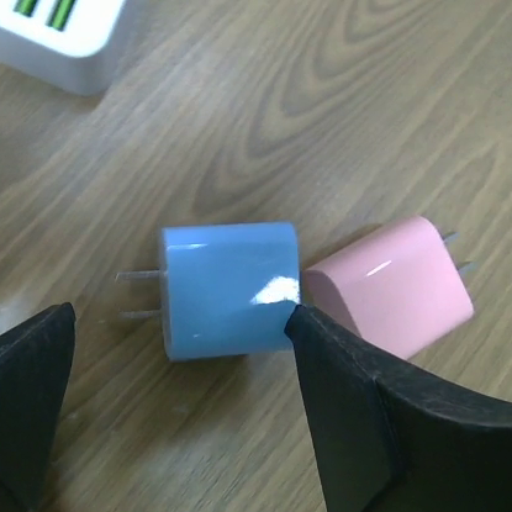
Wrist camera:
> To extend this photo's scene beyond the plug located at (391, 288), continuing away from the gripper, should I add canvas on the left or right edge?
right
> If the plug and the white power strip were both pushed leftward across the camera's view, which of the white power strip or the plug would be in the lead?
the white power strip
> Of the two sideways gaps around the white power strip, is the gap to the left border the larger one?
no
